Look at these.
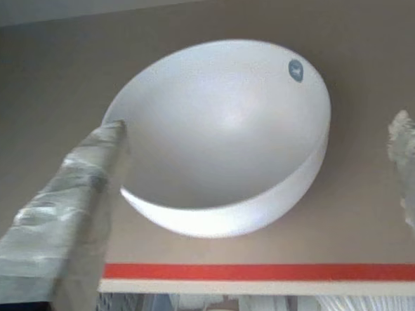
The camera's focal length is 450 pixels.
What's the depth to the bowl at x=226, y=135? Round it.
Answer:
11 inches.
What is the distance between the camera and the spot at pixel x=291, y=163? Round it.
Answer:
10 inches.
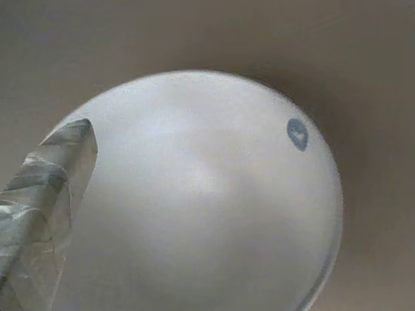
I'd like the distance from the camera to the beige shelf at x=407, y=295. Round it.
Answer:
7 inches.
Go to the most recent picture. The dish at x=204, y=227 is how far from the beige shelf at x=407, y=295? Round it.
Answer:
4 inches.
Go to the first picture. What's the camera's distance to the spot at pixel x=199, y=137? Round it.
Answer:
11 inches.
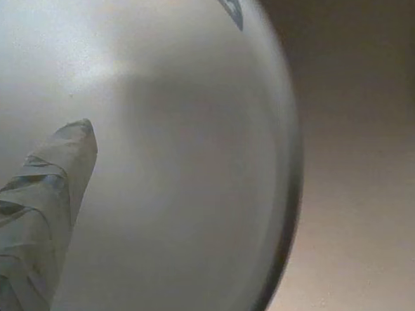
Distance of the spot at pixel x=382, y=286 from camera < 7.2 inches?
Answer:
Yep.
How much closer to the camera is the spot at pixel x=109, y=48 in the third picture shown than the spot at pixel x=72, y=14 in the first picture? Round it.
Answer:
12 inches.
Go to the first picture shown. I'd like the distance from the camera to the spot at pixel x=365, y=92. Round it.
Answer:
12 inches.
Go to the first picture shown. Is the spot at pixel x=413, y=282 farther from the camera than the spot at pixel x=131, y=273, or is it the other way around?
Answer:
The spot at pixel x=131, y=273.
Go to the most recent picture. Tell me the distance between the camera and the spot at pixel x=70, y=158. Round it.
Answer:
4 inches.
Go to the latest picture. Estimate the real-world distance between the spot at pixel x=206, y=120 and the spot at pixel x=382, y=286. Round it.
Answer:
3 inches.
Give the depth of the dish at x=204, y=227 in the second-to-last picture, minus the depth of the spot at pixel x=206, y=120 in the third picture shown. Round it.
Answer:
3 inches.
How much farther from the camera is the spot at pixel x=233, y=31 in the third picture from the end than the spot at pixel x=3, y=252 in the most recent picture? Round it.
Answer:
11 inches.
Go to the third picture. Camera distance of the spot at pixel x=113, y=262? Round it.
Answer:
5 inches.
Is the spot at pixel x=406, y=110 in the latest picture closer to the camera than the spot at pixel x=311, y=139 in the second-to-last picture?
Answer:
Yep.
